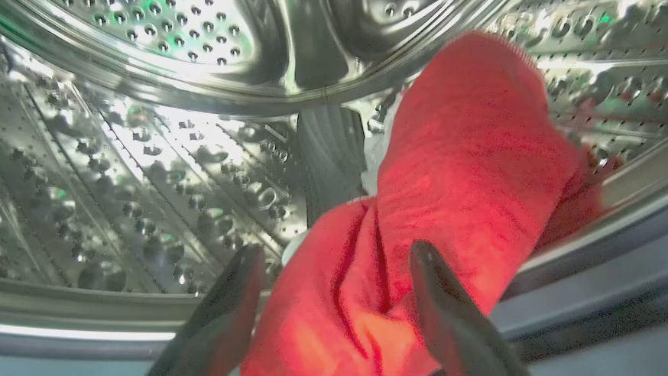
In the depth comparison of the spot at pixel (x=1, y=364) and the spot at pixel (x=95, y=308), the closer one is the spot at pixel (x=1, y=364).
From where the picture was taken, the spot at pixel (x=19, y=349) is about 5.9 inches away.
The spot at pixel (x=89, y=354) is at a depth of 6.0 inches.
